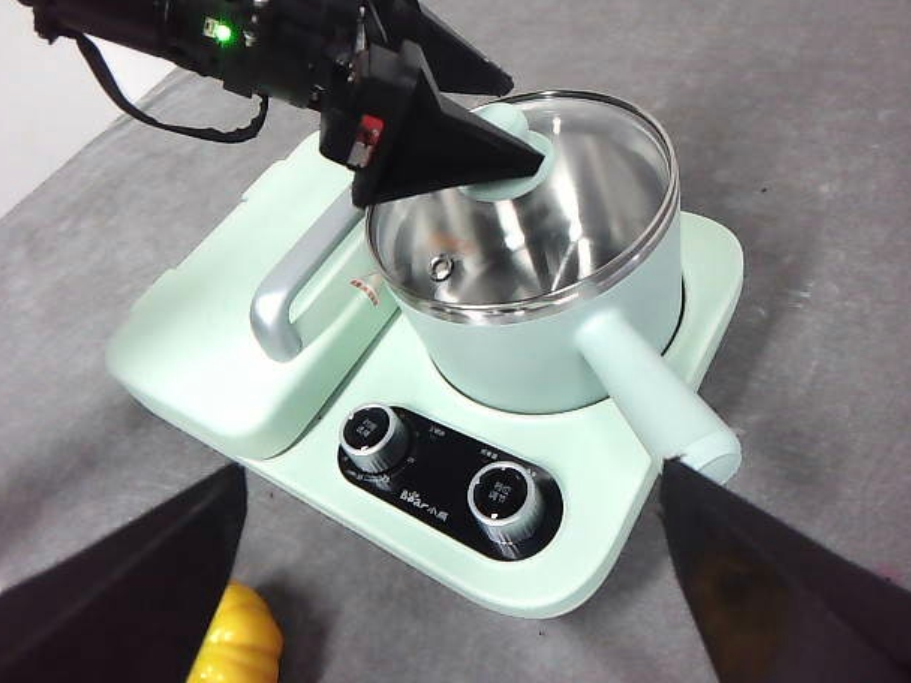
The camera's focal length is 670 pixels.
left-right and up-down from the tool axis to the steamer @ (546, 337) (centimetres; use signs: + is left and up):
[-4.2, -4.5]
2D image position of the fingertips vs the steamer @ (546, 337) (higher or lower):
lower
